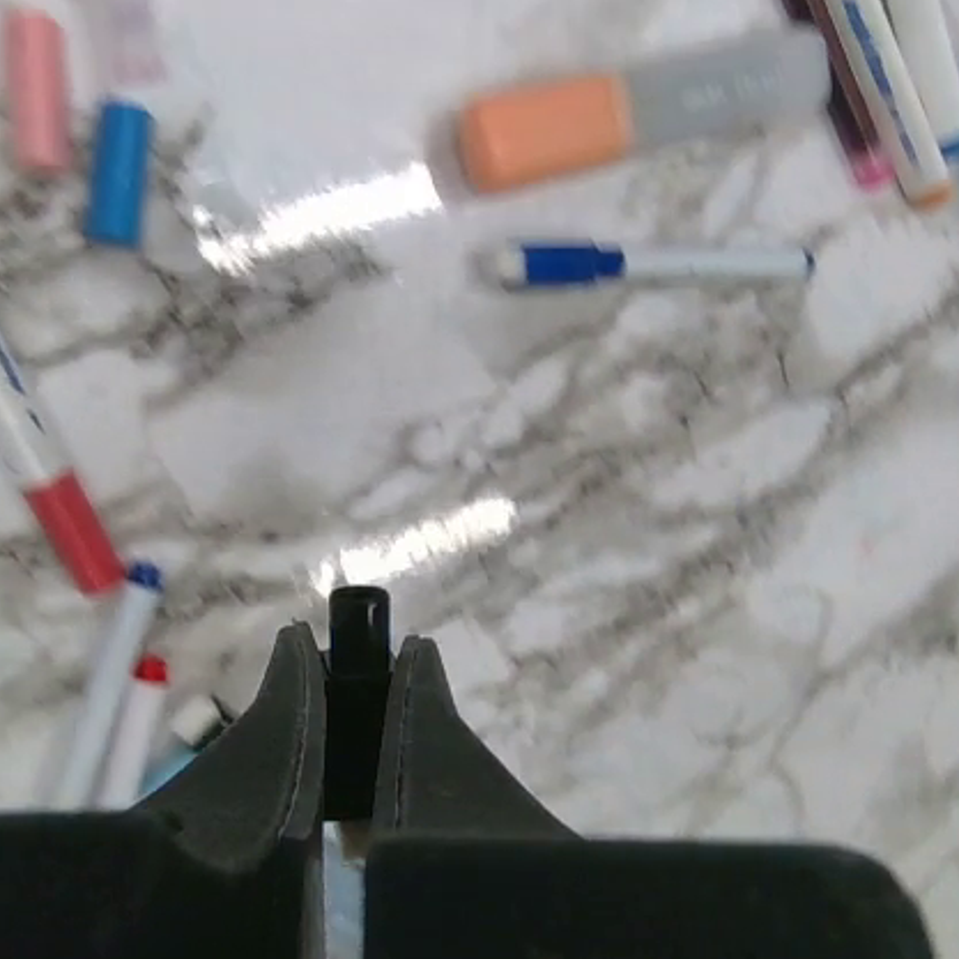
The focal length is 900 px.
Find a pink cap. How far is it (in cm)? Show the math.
Location: (33, 60)
Endpoints: (8, 94), (65, 89)
Size in pixels = sqrt((65 - 8)^2 + (94 - 89)^2) = 57 px
True size ≈ 1.2 cm
Distance = focal length * true size / size in pixels = 900 * 1.2 / 57 = 18.9 cm
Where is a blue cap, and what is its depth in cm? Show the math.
Location: (120, 143)
Endpoints: (111, 245), (128, 101)
Size in pixels = sqrt((128 - 111)^2 + (245 - 101)^2) = 145 px
True size ≈ 3.1 cm
Distance = focal length * true size / size in pixels = 900 * 3.1 / 145 = 19.2 cm
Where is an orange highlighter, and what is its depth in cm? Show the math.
Location: (534, 132)
Endpoints: (635, 68), (653, 146)
Size in pixels = sqrt((653 - 635)^2 + (146 - 68)^2) = 80 px
True size ≈ 2.0 cm
Distance = focal length * true size / size in pixels = 900 * 2.0 / 80 = 22.5 cm
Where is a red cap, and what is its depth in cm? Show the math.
Location: (60, 504)
Endpoints: (49, 483), (105, 589)
Size in pixels = sqrt((105 - 49)^2 + (589 - 483)^2) = 120 px
True size ≈ 2.9 cm
Distance = focal length * true size / size in pixels = 900 * 2.9 / 120 = 21.8 cm
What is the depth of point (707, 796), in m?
0.322
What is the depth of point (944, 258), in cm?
30.7
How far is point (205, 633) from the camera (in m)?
0.242
